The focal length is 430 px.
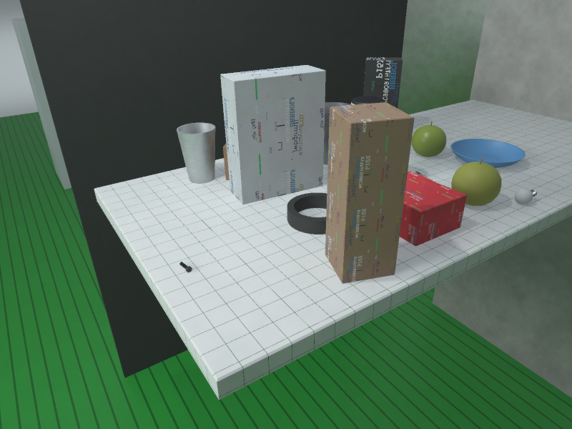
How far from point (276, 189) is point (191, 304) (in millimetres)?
307

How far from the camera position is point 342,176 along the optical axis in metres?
0.503

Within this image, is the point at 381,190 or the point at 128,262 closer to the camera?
the point at 381,190

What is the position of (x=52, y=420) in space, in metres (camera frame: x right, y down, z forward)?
(-0.711, 0.626, 1.323)

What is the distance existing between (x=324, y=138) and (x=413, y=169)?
0.190 meters

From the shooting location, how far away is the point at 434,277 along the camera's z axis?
580 millimetres

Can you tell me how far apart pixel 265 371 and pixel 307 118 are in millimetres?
436

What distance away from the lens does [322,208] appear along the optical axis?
29.02 inches

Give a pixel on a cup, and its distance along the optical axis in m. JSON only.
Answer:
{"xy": [198, 151], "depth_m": 0.797}

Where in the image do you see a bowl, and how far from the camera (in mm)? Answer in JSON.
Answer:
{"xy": [487, 151], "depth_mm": 941}

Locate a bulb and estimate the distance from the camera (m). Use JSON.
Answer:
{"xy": [525, 196], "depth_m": 0.720}

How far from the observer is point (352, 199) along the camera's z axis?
49.8 centimetres

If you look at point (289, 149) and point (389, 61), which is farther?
point (389, 61)

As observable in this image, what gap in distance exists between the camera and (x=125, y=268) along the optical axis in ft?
4.262

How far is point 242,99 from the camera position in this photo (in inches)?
26.44

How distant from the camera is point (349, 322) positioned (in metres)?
0.510

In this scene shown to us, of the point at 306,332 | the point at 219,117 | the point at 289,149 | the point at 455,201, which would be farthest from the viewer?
the point at 219,117

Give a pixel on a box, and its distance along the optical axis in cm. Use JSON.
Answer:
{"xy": [366, 188], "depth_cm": 49.6}

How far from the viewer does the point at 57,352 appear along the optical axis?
1.563 meters

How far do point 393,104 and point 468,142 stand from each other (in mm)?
191

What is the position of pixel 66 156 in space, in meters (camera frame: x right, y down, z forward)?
(-0.548, -0.146, 1.086)
